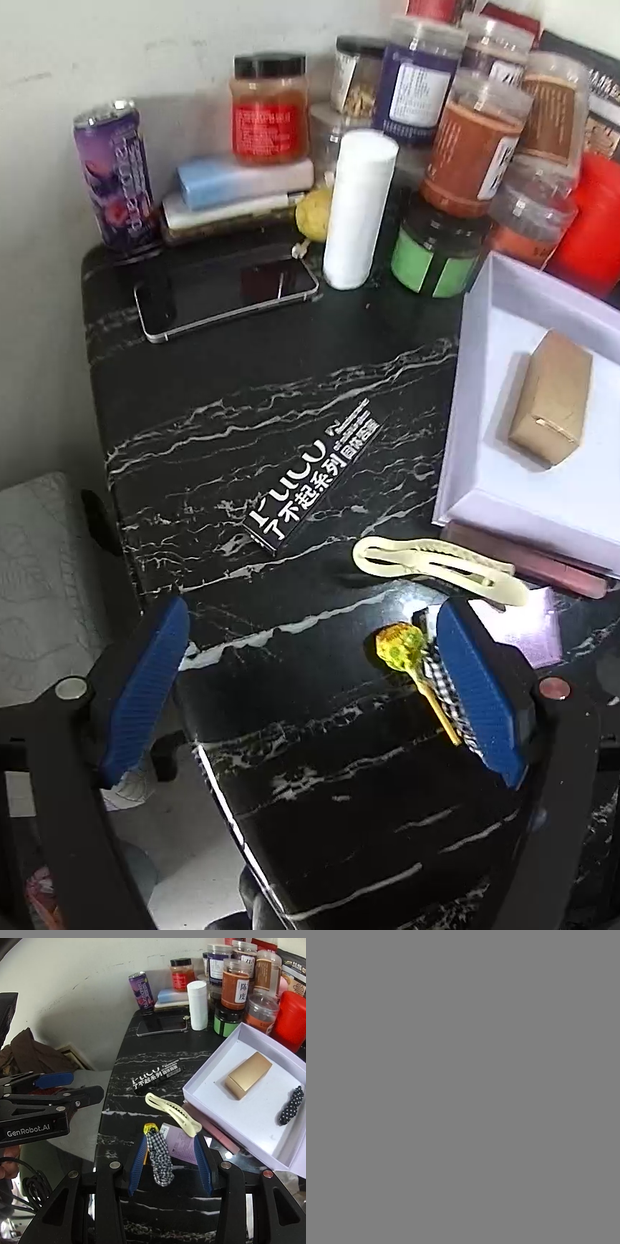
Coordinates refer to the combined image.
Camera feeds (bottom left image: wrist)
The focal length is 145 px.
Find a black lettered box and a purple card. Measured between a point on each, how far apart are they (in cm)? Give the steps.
Black lettered box: at (158, 1079), depth ≈ 30.2 cm
Purple card: at (183, 1147), depth ≈ 23.1 cm
Gap in the image plane ≈ 13.0 cm
Depth gap = 30.2 - 23.1 = 7.1 cm
Total distance = √(gap in the image plane² + depth gap²) = √(13.0² + 7.1²) = 14.8 cm
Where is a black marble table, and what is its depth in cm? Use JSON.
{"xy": [126, 1051], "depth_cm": 36.7}
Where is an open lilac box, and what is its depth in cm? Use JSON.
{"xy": [211, 1065], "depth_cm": 27.1}
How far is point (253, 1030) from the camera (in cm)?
26.3
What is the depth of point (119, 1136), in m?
0.275
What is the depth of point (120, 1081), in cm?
32.8
